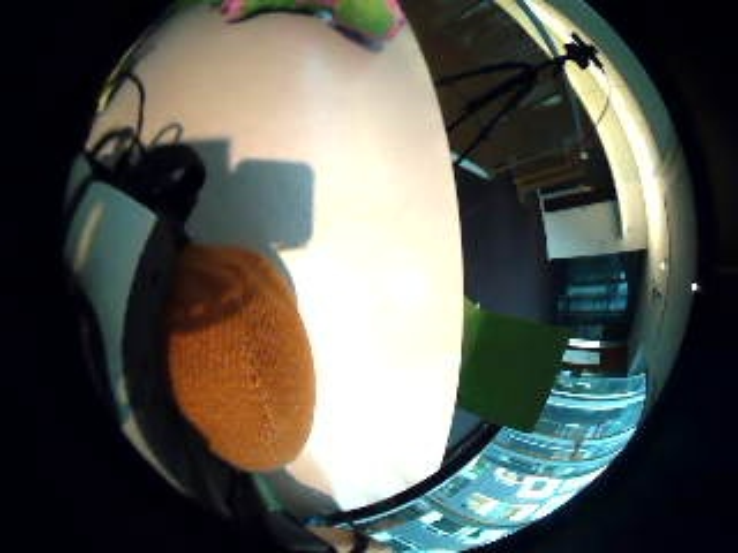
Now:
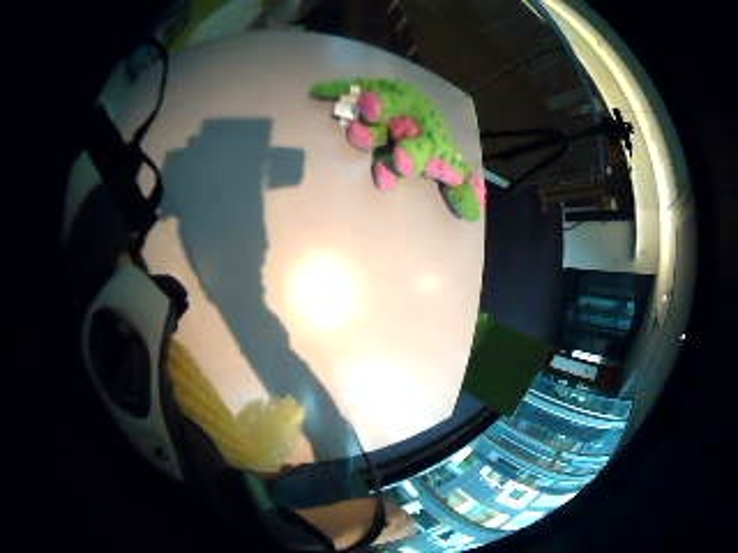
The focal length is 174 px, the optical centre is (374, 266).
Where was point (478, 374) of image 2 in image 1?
[476, 382]
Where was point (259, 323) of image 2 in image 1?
out of view
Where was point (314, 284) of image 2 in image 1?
out of view
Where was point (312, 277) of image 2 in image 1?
out of view
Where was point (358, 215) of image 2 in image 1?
out of view
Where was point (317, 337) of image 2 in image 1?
out of view
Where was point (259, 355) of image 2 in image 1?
out of view
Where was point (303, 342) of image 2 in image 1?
out of view
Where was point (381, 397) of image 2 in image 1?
out of view
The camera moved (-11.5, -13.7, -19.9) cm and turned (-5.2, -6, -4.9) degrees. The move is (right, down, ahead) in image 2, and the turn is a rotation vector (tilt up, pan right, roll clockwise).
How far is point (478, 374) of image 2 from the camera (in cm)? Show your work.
Match in image 1: (476, 382)
Lens distortion: too large to triangulate
Estimated depth ~ 69.6 cm
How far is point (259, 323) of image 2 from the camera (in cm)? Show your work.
Match in image 1: out of view, so can't triangulate
Estimated depth ~ 16.4 cm
